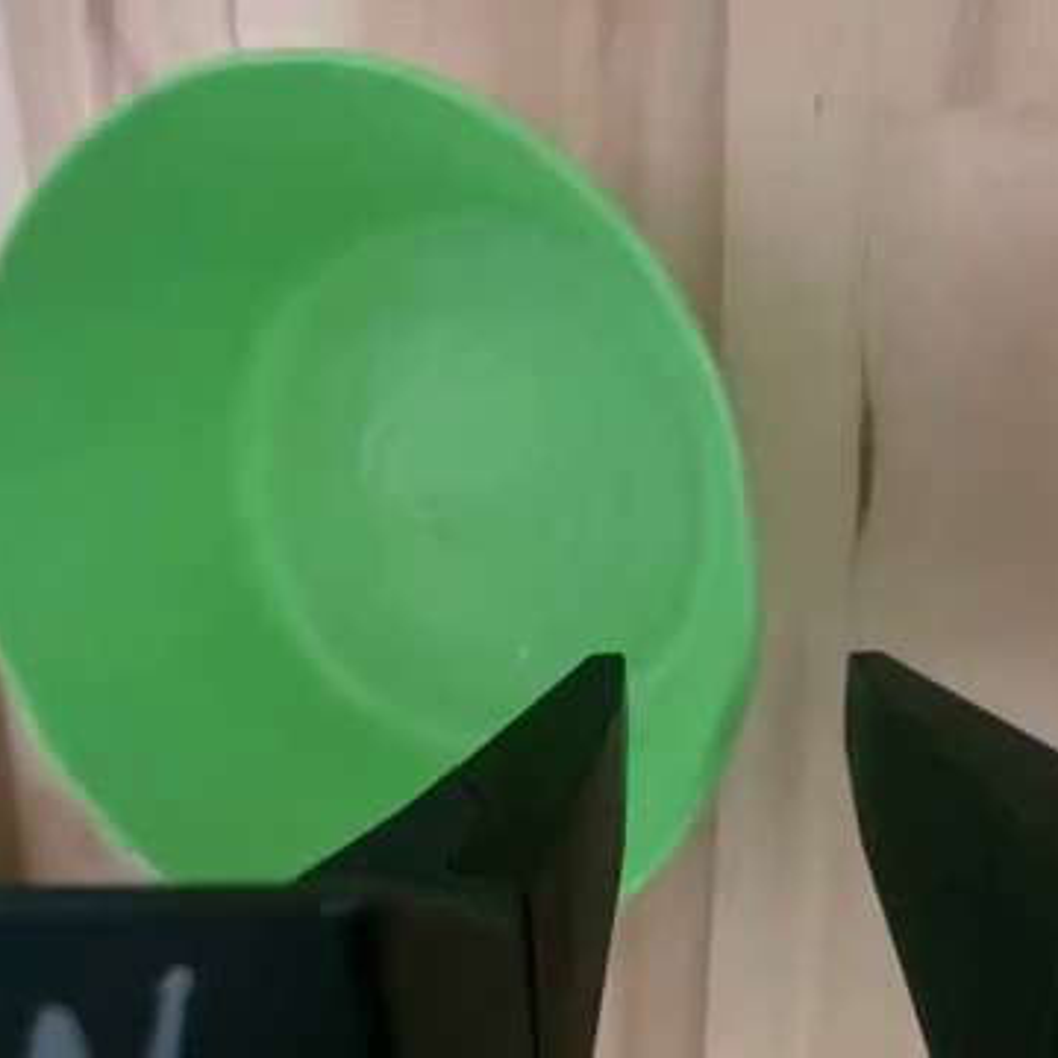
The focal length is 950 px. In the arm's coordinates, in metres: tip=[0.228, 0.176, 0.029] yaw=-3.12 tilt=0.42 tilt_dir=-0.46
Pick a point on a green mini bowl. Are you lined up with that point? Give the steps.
Green mini bowl: pixel (351, 486)
Spot straight below the gripper: (823, 621)
Error right in the picture ≈ -0.082 m
Error up in the picture ≈ 0.019 m
Picture right, in the arm's axes = (cos(yaw), sin(yaw)) = (cos(-3.12), sin(-3.12)) = (-1.000, -0.022)
Picture up, in the arm's axes = (-sin(yaw), cos(yaw)) = (0.022, -1.000)
Move = error right · picture right + error up · picture up = -0.082 · (-1.000, -0.022) + 0.019 · (0.022, -1.000) = (0.082, -0.017) m
Target = tip + move = (0.228, 0.176) + (0.082, -0.017) = (0.310, 0.159) m
Distance to move = √(0.082² + (-0.017)²) = 0.084 m
Lined up (within 0.02 m)? 0.084 ≥ 0.02, so no
